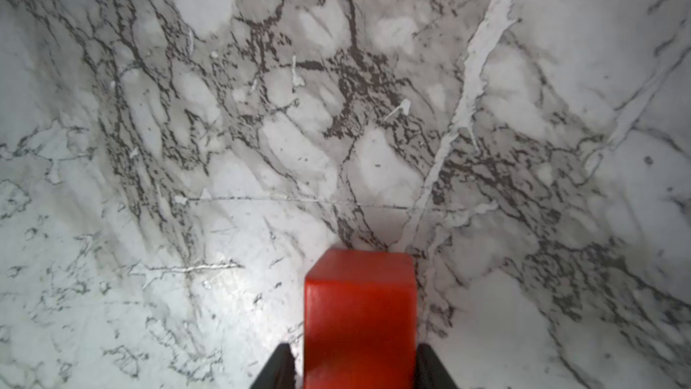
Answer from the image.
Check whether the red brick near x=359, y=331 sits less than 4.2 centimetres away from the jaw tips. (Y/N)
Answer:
Y.
